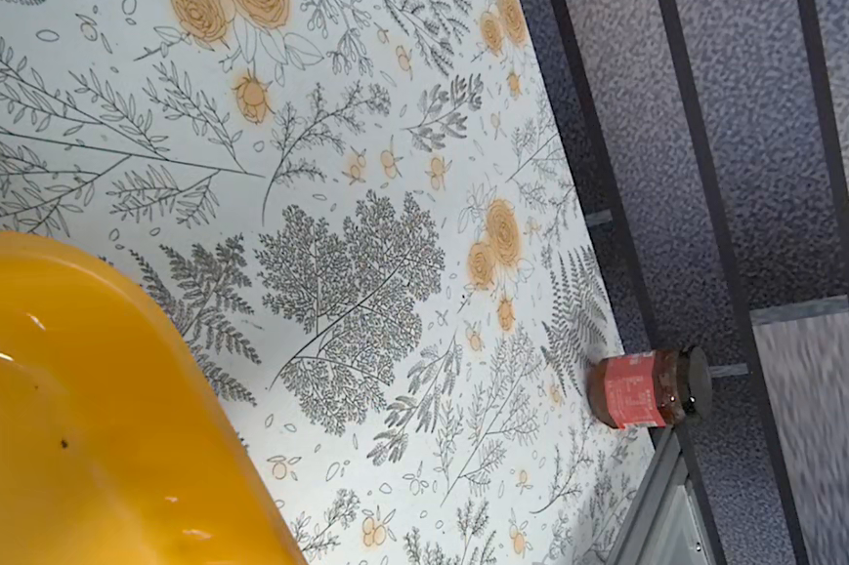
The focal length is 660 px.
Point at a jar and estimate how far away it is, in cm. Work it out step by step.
Pixel: (646, 388)
Opposite edges: (587, 395), (710, 384)
Size in pixels = √((710 − 587)² + (395 − 384)²) = 123 px
Real size ≈ 9.2 cm
Depth = focal length × real size ÷ size in pixels = 660 × 9.2 ÷ 123 = 49.4 cm
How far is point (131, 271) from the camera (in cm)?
25.3
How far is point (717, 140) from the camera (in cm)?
55.1
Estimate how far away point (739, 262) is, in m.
0.59
